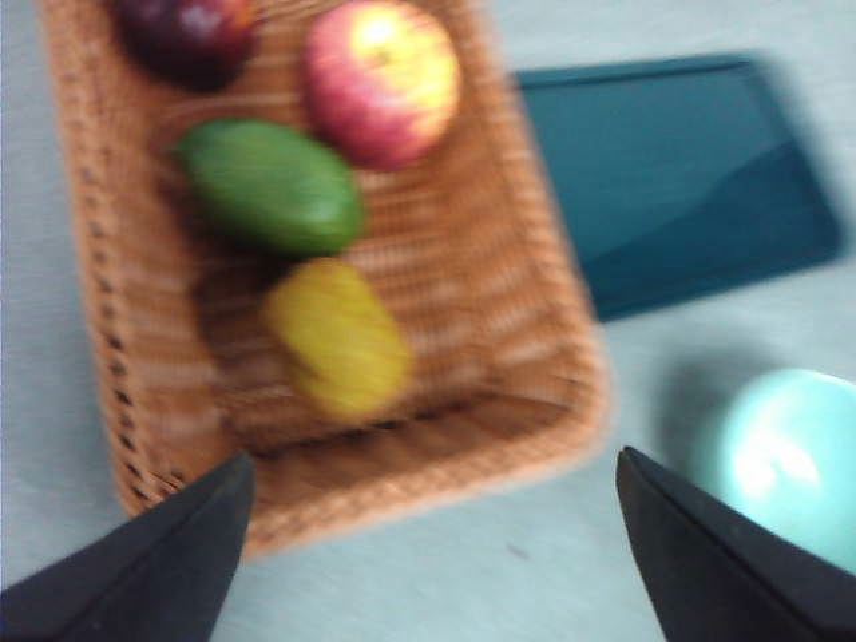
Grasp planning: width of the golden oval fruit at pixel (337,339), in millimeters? approx. 47 millimeters
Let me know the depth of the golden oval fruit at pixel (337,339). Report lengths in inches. approx. 9.7 inches
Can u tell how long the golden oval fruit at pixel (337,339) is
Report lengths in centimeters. approx. 7.0 centimeters
